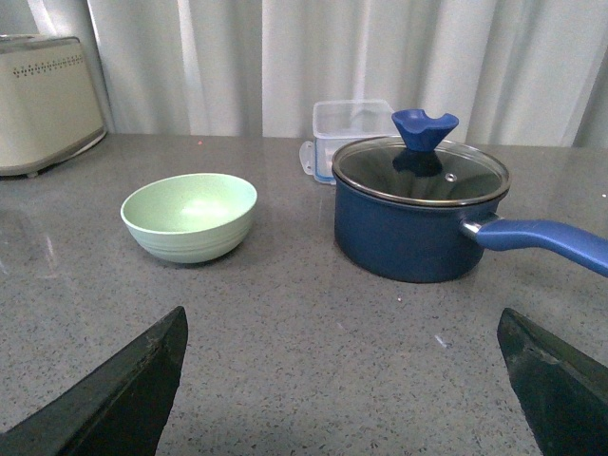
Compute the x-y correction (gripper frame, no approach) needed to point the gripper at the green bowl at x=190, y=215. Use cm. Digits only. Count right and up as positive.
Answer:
-13.9, -12.9
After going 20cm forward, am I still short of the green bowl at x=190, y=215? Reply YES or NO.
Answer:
YES.
